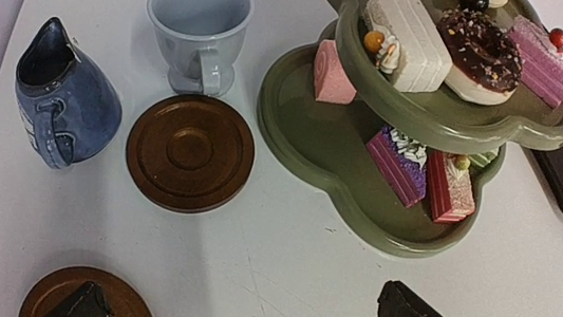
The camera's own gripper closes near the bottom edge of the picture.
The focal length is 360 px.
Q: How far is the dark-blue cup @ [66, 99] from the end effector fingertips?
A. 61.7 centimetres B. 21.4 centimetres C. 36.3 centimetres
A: B
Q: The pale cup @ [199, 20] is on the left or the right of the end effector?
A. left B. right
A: A
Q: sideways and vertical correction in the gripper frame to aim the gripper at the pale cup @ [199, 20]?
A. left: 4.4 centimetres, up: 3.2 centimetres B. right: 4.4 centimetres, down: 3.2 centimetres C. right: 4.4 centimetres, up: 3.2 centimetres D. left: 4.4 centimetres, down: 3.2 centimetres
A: A
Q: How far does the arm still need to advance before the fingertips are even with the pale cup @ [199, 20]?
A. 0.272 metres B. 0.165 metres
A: A
